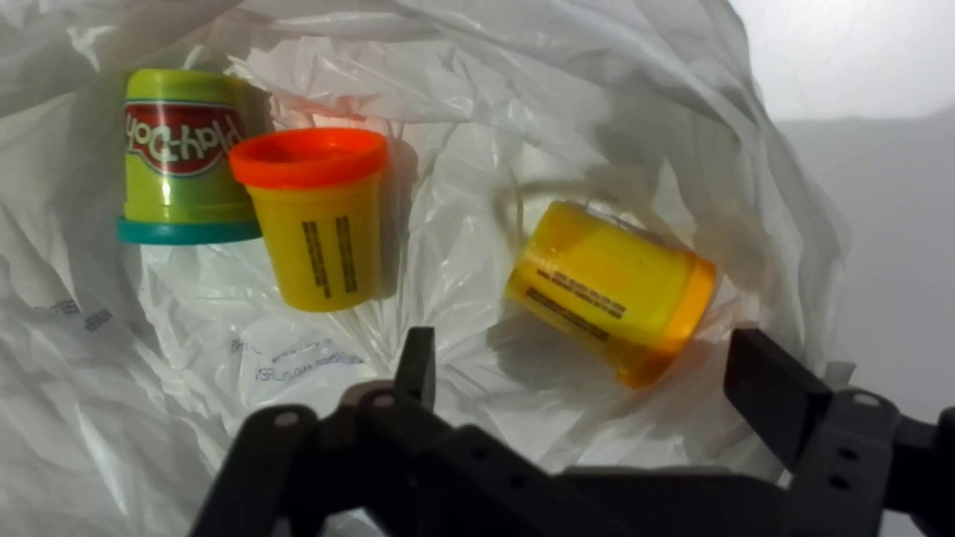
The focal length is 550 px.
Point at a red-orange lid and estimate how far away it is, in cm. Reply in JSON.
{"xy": [310, 173], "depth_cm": 16.8}
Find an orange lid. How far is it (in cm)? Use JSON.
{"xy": [689, 315], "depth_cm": 16.8}
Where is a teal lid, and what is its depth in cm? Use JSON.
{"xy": [187, 233], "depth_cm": 18.1}
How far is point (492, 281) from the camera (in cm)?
21.8
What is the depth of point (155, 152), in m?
0.18
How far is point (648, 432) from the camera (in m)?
0.20
